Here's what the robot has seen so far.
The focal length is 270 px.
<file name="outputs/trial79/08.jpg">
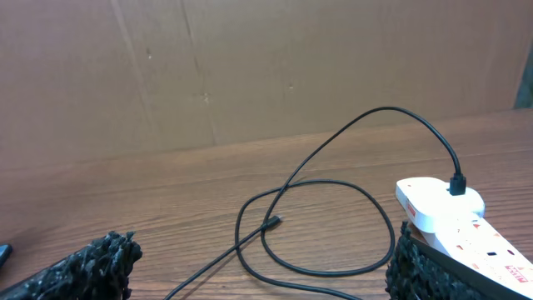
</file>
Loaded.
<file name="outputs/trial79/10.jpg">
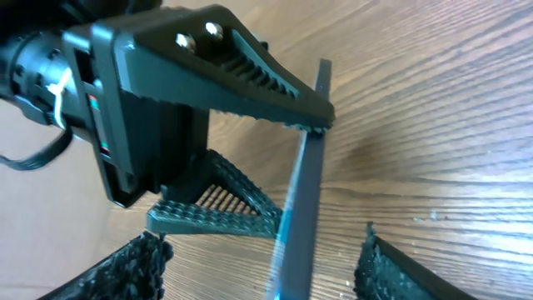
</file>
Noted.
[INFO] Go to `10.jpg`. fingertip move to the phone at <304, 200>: 0.01 m to the right, 0.02 m up, 0.00 m back
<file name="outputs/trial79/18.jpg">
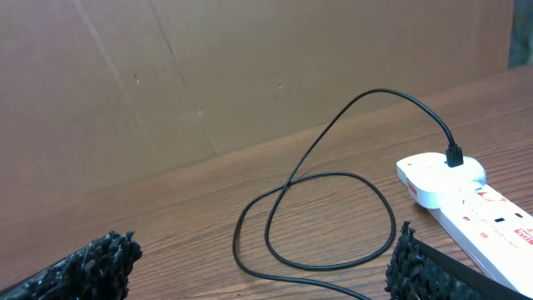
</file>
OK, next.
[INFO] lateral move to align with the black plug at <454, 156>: 0.19 m to the right
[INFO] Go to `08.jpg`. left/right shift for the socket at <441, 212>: 0.18 m to the right
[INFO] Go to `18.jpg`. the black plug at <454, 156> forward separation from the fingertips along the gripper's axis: 0.17 m
